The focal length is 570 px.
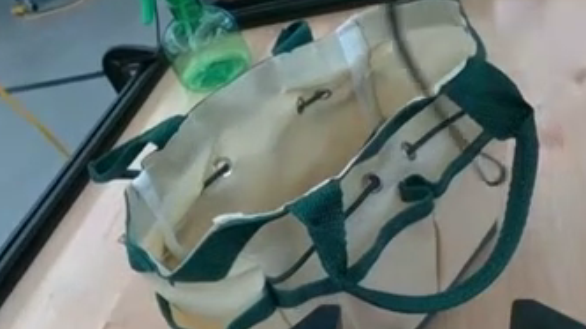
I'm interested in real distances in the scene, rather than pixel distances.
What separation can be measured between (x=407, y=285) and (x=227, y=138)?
124 millimetres

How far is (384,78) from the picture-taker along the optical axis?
33.7 centimetres

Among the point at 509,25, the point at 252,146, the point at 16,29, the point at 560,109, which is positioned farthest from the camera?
the point at 16,29

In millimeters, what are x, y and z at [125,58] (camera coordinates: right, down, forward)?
(-197, -125, 733)

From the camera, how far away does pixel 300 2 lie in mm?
731

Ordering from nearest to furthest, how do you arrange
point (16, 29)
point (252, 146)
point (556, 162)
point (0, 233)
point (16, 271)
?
point (252, 146) → point (556, 162) → point (16, 271) → point (0, 233) → point (16, 29)

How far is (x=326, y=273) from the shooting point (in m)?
0.239

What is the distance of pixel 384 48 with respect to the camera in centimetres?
33.2

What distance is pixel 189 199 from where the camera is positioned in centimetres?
29.8

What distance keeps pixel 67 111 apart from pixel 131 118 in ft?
8.189

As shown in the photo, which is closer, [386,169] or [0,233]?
[386,169]

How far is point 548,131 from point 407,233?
0.726 ft

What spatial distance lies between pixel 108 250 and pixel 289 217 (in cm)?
30.2

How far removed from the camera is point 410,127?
0.248m

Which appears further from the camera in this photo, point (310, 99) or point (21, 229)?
point (21, 229)

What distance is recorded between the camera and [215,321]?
9.58 inches

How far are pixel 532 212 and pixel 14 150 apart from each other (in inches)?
111.87

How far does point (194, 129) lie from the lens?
0.304m

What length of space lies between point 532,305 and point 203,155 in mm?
231

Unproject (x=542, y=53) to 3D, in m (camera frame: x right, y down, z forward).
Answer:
(0.224, -0.100, 0.497)

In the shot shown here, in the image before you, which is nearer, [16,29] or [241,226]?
[241,226]

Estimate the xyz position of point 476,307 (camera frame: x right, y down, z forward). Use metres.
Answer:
(0.108, 0.083, 0.319)

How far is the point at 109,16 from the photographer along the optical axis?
391.0 centimetres
